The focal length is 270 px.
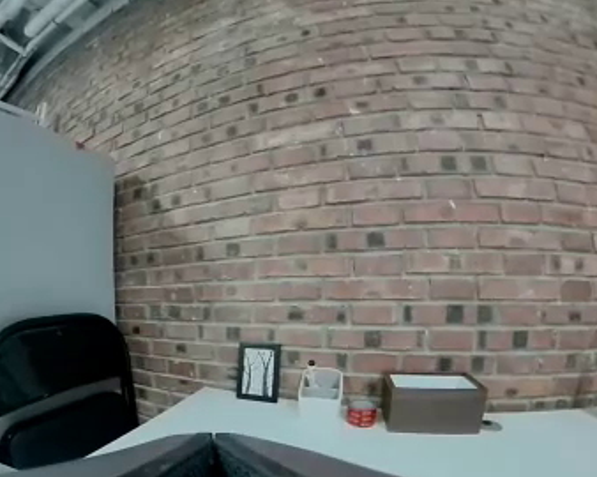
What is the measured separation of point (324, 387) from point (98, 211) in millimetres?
805

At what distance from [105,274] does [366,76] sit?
926 mm

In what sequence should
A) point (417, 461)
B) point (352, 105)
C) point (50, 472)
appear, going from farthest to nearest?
point (352, 105), point (417, 461), point (50, 472)

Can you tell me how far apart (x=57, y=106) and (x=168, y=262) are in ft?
3.861

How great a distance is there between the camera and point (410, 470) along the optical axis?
0.328 meters

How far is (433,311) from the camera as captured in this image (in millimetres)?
601

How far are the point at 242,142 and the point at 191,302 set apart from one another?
483mm

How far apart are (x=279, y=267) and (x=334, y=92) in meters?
0.491

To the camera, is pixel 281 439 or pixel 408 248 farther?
pixel 408 248

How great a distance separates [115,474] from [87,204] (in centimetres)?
82.0

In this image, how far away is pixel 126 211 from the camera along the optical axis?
0.800 metres

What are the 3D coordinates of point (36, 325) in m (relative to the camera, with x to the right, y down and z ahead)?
(-0.551, 0.158, 0.369)

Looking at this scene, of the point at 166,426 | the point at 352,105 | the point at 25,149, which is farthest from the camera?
the point at 352,105

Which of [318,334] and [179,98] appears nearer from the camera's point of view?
[318,334]

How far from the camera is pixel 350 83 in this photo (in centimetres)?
72.9

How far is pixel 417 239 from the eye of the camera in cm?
63.6

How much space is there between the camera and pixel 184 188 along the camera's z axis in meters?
0.767

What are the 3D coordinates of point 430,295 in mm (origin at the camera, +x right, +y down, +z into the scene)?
(306, 118, 609)

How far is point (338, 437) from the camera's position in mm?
431

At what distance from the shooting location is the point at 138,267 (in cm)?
75.5

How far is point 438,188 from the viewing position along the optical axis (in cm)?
64.7

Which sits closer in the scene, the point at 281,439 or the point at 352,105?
the point at 281,439

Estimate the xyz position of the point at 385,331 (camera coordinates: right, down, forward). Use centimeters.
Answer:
(21.2, 20.6, 61.0)
